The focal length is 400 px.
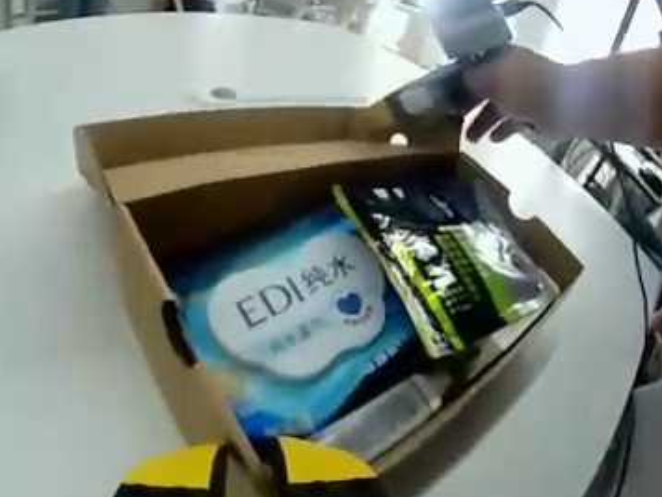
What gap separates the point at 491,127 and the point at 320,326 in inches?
10.66

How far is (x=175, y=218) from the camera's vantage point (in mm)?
191

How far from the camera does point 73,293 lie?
214 millimetres

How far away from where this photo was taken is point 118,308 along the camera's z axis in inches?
8.64

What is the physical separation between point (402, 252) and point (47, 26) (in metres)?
0.929

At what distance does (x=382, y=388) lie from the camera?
0.208 meters

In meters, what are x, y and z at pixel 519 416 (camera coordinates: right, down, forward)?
(0.152, 0.123, 0.260)

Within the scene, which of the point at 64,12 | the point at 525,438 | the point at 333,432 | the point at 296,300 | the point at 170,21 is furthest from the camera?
the point at 64,12

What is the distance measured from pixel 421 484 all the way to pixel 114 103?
1.632 feet

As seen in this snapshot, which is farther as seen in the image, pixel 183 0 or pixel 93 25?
pixel 183 0

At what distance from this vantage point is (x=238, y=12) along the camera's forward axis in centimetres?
239.8

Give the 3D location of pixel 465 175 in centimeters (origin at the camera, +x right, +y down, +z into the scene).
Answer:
(12.3, -6.5, 33.6)

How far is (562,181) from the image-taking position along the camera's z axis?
0.721 metres

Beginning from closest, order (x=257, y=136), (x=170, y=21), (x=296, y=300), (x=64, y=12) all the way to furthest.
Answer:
(x=296, y=300), (x=257, y=136), (x=170, y=21), (x=64, y=12)

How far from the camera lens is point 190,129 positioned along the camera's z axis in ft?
1.055

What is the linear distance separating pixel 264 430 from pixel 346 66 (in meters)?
0.773

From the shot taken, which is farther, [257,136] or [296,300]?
[257,136]

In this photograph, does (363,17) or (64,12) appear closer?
(64,12)

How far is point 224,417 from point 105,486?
0.345 feet

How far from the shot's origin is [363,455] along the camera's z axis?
176 mm

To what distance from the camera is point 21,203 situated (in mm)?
250

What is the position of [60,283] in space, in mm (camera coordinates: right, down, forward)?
(-178, 22, 215)

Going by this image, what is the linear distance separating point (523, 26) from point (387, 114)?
4904 mm
